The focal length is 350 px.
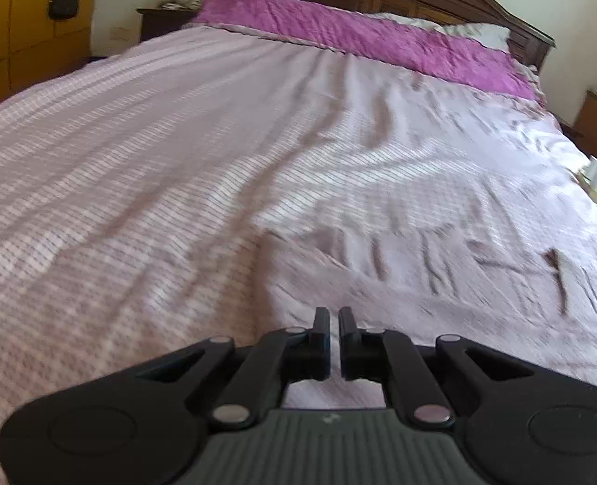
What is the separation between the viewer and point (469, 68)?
1.308 meters

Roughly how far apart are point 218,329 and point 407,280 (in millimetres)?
148

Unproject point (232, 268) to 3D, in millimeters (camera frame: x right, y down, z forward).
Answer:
(-47, 18, 239)

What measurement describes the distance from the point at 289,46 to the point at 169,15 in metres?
0.850

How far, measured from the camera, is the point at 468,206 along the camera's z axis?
0.390 m

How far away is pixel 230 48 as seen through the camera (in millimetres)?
903

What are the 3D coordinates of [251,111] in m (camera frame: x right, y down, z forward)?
(-0.075, -0.201, 0.504)

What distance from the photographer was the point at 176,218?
267 millimetres

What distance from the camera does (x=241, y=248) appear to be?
0.256 metres

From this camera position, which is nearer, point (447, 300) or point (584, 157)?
point (447, 300)

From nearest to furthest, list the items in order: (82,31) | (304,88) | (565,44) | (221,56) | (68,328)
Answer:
(68,328) < (304,88) < (221,56) < (565,44) < (82,31)

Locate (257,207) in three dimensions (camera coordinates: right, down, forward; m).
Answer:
(-0.036, -0.031, 0.298)

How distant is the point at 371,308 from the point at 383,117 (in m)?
0.472

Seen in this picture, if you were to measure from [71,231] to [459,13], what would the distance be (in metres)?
2.165

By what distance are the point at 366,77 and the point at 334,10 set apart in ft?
1.991

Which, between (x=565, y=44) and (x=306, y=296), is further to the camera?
(x=565, y=44)

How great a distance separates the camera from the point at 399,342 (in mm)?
94

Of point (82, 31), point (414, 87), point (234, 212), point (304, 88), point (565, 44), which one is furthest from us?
point (82, 31)

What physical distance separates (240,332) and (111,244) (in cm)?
12.0

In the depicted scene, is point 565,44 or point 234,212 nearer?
point 234,212

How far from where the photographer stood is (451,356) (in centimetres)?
8.0

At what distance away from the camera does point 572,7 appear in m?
1.321

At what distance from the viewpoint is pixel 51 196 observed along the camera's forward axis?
25.4 centimetres
